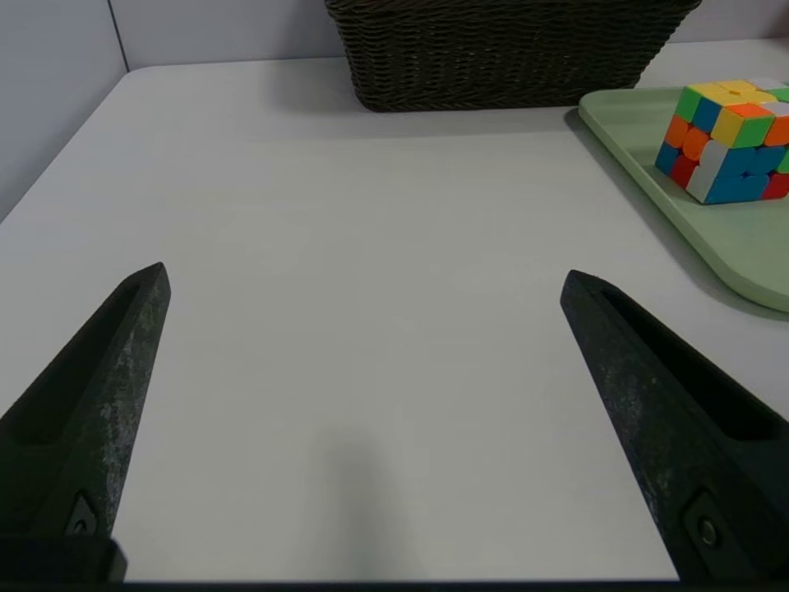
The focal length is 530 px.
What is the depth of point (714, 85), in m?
0.323
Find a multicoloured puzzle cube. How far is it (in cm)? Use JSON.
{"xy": [749, 126], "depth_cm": 29.0}
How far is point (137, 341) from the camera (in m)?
0.102
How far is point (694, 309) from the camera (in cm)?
25.9
